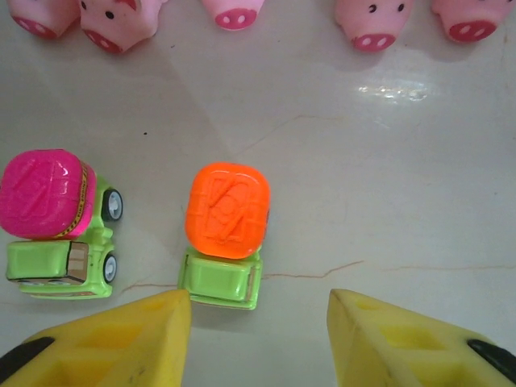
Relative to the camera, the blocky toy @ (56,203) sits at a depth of 10 cm.
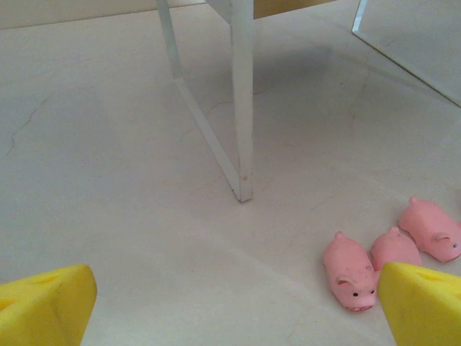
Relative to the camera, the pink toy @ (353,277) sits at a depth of 18 cm.
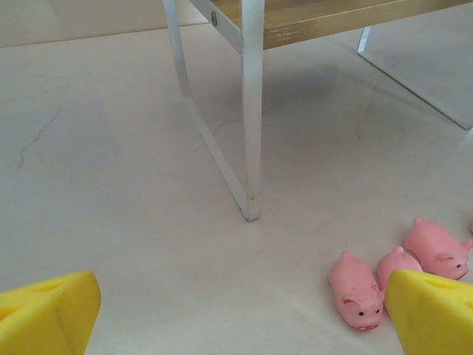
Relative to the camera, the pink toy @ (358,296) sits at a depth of 19 cm.
